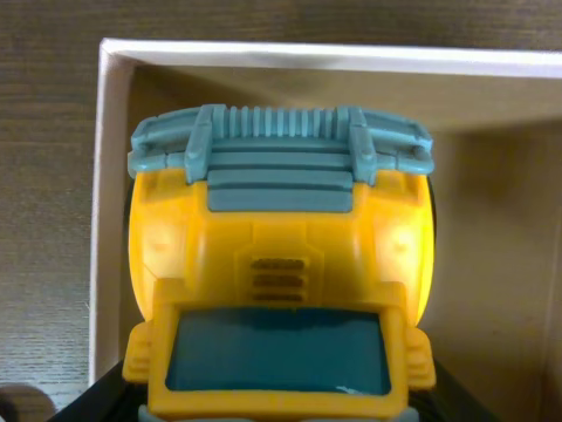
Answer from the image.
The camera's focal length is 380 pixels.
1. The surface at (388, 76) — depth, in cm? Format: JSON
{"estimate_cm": 10.8}
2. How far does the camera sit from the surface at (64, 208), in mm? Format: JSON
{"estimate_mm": 207}
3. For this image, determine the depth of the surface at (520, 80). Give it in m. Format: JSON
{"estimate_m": 0.104}
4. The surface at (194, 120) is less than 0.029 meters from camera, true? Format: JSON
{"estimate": false}
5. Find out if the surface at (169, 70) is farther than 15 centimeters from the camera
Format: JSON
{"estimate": false}
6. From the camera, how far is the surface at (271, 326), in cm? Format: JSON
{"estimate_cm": 6.1}
